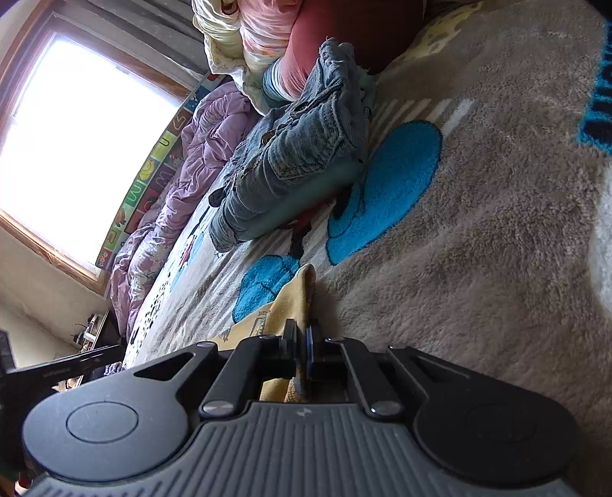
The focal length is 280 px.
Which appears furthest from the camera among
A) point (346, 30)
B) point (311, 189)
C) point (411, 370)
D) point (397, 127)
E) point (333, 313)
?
point (346, 30)

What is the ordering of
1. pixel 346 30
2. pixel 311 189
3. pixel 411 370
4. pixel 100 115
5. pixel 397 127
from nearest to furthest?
pixel 411 370
pixel 397 127
pixel 311 189
pixel 346 30
pixel 100 115

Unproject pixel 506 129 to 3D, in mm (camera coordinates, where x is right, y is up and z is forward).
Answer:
(95, 60, 98)

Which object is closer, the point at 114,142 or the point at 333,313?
the point at 333,313

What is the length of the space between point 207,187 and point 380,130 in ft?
3.992

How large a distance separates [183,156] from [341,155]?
5.256ft

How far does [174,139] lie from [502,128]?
5.700 ft

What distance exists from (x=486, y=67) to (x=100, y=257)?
2134 mm

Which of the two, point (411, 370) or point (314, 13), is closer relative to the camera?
point (411, 370)

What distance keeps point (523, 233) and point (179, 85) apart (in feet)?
6.018

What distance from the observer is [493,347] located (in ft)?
0.225

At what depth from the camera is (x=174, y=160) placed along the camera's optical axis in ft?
5.010

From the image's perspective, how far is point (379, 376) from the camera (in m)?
0.068

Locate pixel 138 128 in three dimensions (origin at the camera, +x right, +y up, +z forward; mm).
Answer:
(-1038, 820, 1457)

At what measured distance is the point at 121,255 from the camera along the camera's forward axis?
1.545m

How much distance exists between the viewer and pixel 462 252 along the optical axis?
95 millimetres

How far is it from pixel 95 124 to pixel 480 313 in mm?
2096

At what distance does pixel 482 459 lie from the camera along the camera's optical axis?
3.4cm

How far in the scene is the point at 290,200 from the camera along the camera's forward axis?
22.2 cm

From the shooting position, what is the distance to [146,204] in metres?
1.588

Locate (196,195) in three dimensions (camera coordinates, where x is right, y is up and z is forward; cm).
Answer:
(-51.0, 30.1, 129.0)

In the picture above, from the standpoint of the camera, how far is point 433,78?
0.176 meters
